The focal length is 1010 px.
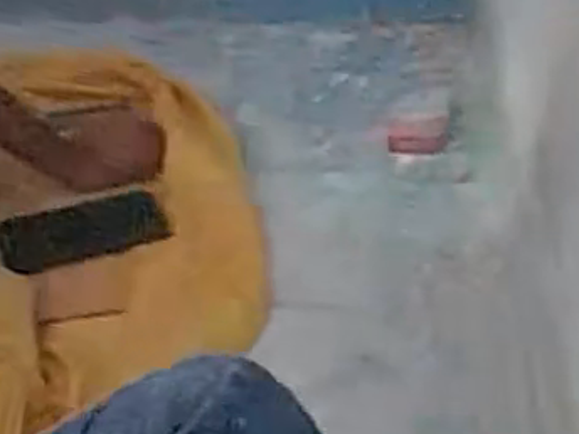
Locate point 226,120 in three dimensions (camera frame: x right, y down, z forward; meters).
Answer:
(-0.069, -0.106, 1.101)

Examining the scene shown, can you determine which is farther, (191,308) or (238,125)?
(238,125)

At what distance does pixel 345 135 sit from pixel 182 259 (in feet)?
0.83

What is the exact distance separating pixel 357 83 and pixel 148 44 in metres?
0.28

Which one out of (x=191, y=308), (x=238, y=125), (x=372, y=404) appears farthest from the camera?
(x=238, y=125)

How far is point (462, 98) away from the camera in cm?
109.6

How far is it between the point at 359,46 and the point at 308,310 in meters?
0.43

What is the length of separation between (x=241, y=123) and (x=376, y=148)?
150 mm

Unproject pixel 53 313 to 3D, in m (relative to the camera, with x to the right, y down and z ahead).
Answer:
(-0.205, 0.084, 0.870)

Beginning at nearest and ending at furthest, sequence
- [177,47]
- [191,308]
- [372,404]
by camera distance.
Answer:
[372,404] → [191,308] → [177,47]

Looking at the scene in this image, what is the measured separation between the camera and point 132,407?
52.7 cm

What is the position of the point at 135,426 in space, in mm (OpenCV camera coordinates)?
(-79, 107, 513)

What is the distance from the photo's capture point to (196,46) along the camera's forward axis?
1.24m

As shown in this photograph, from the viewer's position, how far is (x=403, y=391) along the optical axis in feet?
2.68

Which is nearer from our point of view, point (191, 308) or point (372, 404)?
point (372, 404)

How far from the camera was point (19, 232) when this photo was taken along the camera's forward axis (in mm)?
941

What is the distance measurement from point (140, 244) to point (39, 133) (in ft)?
0.53

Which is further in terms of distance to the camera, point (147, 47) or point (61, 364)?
point (147, 47)

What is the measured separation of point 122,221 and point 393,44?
0.42 m

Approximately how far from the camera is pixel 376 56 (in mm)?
1192

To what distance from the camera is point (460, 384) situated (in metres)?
0.80

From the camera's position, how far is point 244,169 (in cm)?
106.3

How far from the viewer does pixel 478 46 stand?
1176 millimetres
